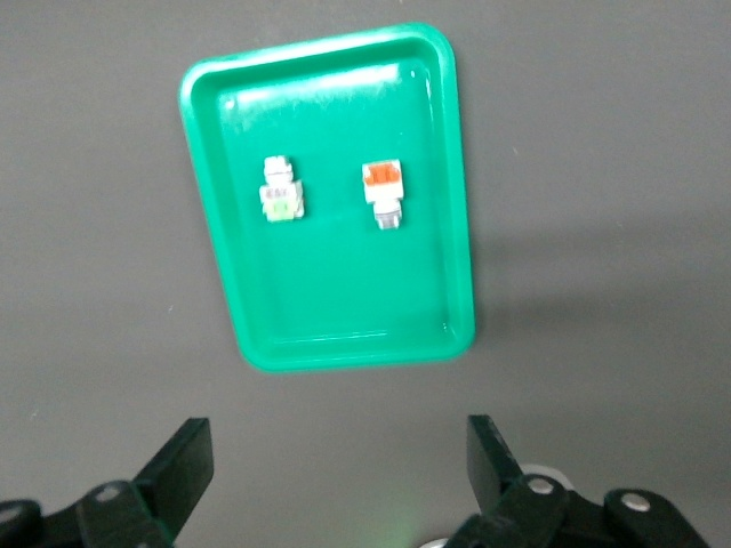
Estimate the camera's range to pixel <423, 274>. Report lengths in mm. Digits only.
486
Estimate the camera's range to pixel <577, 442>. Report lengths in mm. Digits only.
535
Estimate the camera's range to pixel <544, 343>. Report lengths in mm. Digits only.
498
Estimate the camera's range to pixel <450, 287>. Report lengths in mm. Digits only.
473
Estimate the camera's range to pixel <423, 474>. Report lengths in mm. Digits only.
572
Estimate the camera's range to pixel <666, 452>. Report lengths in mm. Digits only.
527
